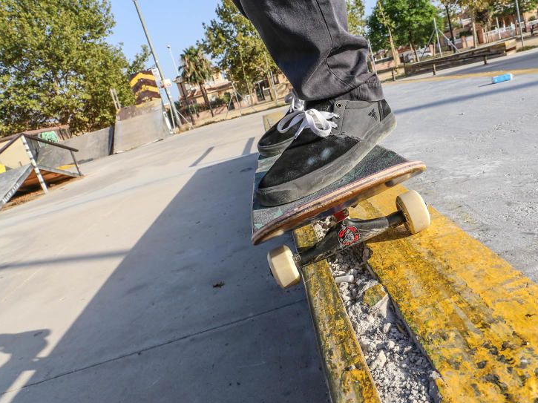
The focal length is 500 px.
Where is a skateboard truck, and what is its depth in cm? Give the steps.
Position in the image: (348, 237)
Edges: (271, 269), (425, 204)
Span in pixels = √((425 − 271)² + (269 − 204)²) = 167 px
Real span ≈ 20.6 cm
Depth = focal length × real span / span in pixels = 500 × 20.6 / 167 = 61.7 cm
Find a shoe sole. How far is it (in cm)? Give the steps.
Position in the image: (323, 173)
Edges: (263, 205), (395, 127)
Span in pixels = √((395 − 263)² + (205 − 127)²) = 153 px
Real span ≈ 18.7 cm
Depth = focal length × real span / span in pixels = 500 × 18.7 / 153 = 61.1 cm
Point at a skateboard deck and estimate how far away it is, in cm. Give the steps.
Position in the image: (331, 195)
Edges: (252, 222), (418, 161)
Span in pixels = √((418 − 252)² + (222 − 161)²) = 177 px
Real span ≈ 20.4 cm
Depth = focal length × real span / span in pixels = 500 × 20.4 / 177 = 57.6 cm
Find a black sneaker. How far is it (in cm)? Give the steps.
Position in the image: (325, 147)
Edges: (258, 199), (386, 101)
Span in pixels = √((386 − 258)² + (199 − 101)²) = 161 px
Real span ≈ 20.1 cm
Depth = focal length × real span / span in pixels = 500 × 20.1 / 161 = 62.4 cm
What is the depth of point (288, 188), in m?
0.60
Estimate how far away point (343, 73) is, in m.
0.66
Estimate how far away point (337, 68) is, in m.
0.66
